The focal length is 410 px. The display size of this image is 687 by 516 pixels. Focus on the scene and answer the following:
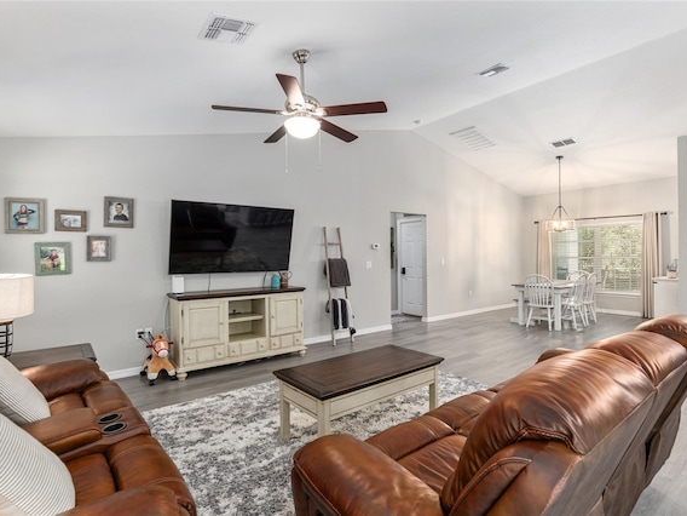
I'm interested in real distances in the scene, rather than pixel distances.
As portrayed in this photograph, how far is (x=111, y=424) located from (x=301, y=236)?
3.83 meters

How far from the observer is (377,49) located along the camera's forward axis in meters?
3.27

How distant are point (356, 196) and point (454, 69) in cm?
255

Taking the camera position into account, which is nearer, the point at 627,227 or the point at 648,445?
the point at 648,445

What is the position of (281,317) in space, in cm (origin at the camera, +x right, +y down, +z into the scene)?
(-75, 72, 495)

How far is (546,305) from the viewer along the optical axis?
6483mm

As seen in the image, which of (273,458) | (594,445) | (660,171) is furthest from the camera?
(660,171)

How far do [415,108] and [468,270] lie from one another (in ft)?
12.8

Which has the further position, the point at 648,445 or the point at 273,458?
the point at 273,458

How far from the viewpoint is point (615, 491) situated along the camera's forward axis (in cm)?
169

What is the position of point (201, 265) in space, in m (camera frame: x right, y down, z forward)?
(-1.61, 0.09, 4.66)

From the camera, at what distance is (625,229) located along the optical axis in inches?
321

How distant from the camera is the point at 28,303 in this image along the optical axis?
287 cm

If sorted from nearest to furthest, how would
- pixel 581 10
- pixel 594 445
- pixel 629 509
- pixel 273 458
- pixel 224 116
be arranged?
pixel 594 445 → pixel 629 509 → pixel 273 458 → pixel 581 10 → pixel 224 116

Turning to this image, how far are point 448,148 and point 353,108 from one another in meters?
4.64

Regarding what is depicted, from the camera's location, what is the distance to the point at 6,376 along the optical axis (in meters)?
1.90

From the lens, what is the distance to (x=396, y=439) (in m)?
1.88

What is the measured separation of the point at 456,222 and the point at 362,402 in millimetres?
5732

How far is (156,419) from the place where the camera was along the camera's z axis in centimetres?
316

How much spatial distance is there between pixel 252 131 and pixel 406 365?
345 cm

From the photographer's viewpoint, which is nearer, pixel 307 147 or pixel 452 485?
pixel 452 485

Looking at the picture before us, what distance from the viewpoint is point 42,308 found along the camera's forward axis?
3843 mm

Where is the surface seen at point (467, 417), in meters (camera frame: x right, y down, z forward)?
(0.64, 0.82, 2.12)
